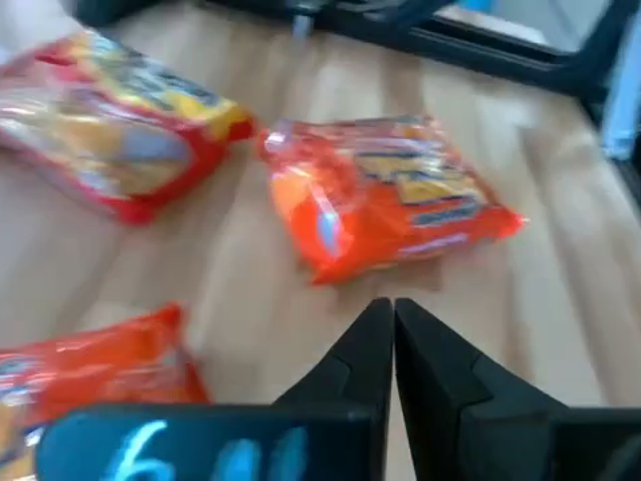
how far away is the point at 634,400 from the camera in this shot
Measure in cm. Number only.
22.3

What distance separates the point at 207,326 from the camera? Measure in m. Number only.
0.213

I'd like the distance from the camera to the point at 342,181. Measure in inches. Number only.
9.4

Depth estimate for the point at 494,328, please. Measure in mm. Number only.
240

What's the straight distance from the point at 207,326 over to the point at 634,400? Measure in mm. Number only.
233

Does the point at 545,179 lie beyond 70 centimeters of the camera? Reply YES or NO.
NO.

